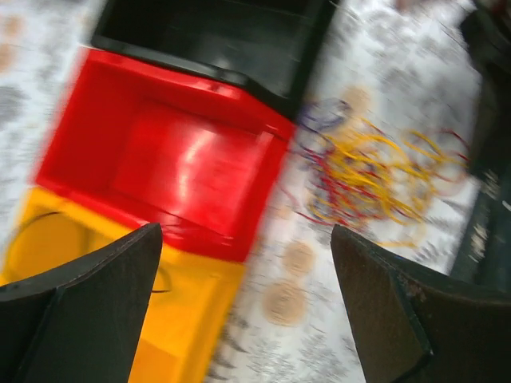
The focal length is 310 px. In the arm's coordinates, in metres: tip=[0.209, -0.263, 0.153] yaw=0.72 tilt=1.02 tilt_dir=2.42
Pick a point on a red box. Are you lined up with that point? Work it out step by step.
Red box: pixel (174, 149)
Spot straight below the gripper: (277, 234)
Gap right in the picture: about -0.100 m
Gap up in the picture: about 0.081 m
Picture right, in the arm's axes = (cos(yaw), sin(yaw)) = (cos(0.72), sin(0.72)) = (0.752, 0.659)
Picture up, in the arm's axes = (-sin(yaw), cos(yaw)) = (-0.659, 0.752)
Move = gap right * picture right + gap up * picture up = -0.100 * (0.752, 0.659) + 0.081 * (-0.659, 0.752) = (-0.129, -0.005) m
New position = tip + move = (0.209, -0.263) + (-0.129, -0.005) = (0.080, -0.268) m
Distance to move = sqrt((-0.129)^2 + (-0.005)^2) = 0.129 m
Lined up (within 0.02 m)? 0.129 >= 0.02, so no
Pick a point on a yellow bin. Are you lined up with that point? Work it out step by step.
Yellow bin: pixel (57, 230)
Spot straight below the gripper: (277, 234)
Gap right in the picture: about -0.191 m
Gap up in the picture: about 0.000 m
Picture right, in the arm's axes = (cos(yaw), sin(yaw)) = (cos(0.72), sin(0.72)) = (0.752, 0.659)
Picture up, in the arm's axes = (-sin(yaw), cos(yaw)) = (-0.659, 0.752)
Move = gap right * picture right + gap up * picture up = -0.191 * (0.752, 0.659) + 0.000 * (-0.659, 0.752) = (-0.144, -0.126) m
New position = tip + move = (0.209, -0.263) + (-0.144, -0.126) = (0.065, -0.389) m
Distance to move = sqrt((-0.144)^2 + (-0.126)^2) = 0.191 m
Lined up (within 0.02 m)? 0.191 >= 0.02, so no
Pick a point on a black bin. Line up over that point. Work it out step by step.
Black bin: pixel (256, 45)
Spot straight below the gripper: (277, 234)
Gap right in the picture: about -0.019 m
Gap up in the picture: about 0.180 m
Picture right, in the arm's axes = (cos(yaw), sin(yaw)) = (cos(0.72), sin(0.72)) = (0.752, 0.659)
Picture up, in the arm's axes = (-sin(yaw), cos(yaw)) = (-0.659, 0.752)
Move = gap right * picture right + gap up * picture up = -0.019 * (0.752, 0.659) + 0.180 * (-0.659, 0.752) = (-0.133, 0.123) m
New position = tip + move = (0.209, -0.263) + (-0.133, 0.123) = (0.076, -0.140) m
Distance to move = sqrt((-0.133)^2 + 0.123^2) = 0.181 m
Lined up already (within 0.02 m)? 0.181 >= 0.02, so no
